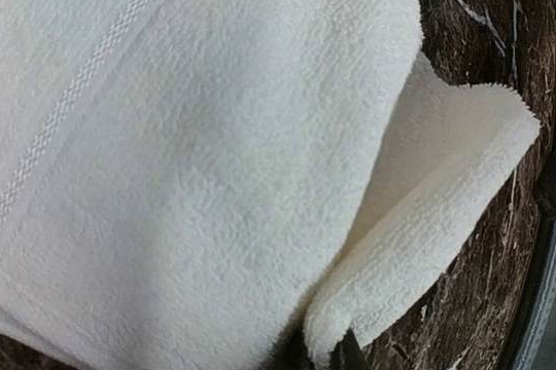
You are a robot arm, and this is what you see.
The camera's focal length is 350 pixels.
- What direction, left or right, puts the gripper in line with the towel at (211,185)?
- Left, I think.
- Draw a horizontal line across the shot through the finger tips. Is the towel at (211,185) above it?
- Yes.
